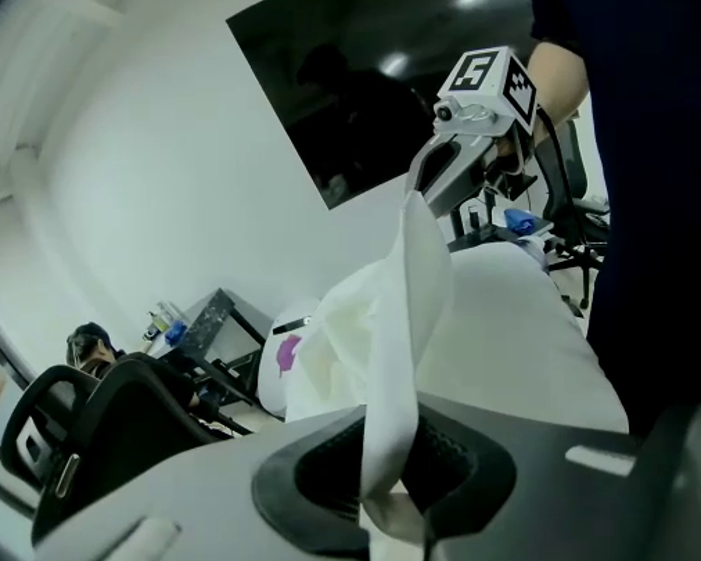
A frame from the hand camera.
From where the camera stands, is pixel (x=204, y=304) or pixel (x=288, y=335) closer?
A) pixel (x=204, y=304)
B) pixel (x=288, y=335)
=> B) pixel (x=288, y=335)
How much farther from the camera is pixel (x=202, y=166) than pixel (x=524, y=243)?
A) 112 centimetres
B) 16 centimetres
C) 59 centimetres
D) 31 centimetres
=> C) 59 centimetres
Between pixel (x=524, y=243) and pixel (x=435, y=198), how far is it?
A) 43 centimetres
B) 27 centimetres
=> B) 27 centimetres
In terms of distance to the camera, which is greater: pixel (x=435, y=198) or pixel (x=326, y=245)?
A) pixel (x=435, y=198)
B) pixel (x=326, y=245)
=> B) pixel (x=326, y=245)
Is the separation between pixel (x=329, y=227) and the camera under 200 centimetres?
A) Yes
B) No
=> A) Yes
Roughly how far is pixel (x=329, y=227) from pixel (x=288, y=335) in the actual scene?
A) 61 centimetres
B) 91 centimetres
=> A) 61 centimetres
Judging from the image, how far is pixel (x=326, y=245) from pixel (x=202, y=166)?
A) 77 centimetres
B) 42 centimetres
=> A) 77 centimetres
